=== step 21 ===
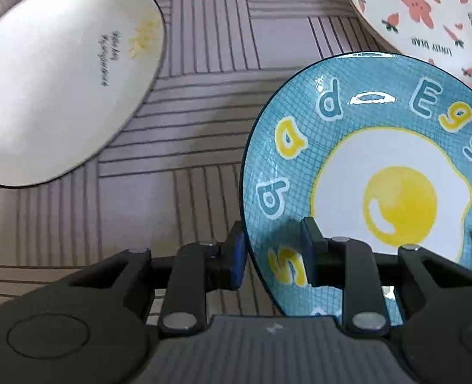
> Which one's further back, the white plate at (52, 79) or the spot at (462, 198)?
white plate at (52, 79)
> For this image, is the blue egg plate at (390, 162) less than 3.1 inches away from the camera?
No
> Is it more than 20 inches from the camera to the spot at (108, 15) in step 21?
No
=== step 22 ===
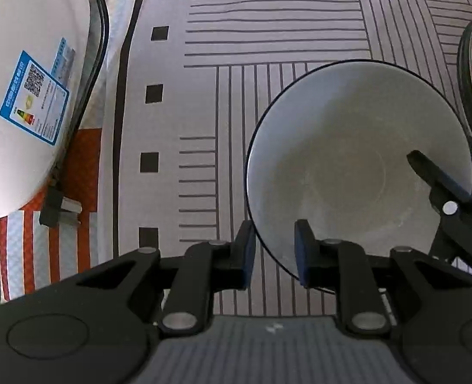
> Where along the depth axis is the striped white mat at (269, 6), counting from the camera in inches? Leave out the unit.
9
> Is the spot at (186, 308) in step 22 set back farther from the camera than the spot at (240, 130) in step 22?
No
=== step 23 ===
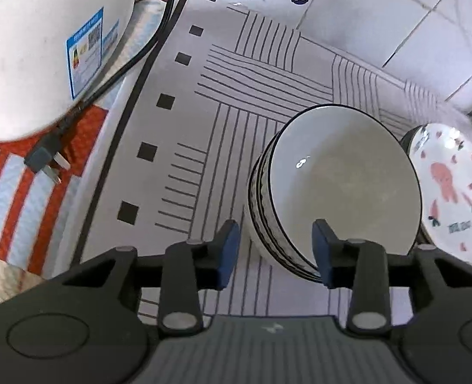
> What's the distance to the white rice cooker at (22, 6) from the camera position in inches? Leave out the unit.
5
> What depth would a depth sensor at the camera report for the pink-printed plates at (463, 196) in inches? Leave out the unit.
13
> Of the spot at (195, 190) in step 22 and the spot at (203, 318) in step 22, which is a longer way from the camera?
spot at (195, 190) in step 22
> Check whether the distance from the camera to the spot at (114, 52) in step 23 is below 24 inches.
Yes
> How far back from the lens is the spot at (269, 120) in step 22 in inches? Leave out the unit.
6
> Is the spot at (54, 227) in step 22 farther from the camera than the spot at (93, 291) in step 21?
Yes
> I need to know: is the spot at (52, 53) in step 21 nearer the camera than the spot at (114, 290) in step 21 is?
No
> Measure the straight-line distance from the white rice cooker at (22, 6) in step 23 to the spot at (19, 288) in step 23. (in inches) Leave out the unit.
7
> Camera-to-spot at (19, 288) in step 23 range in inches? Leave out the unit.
8
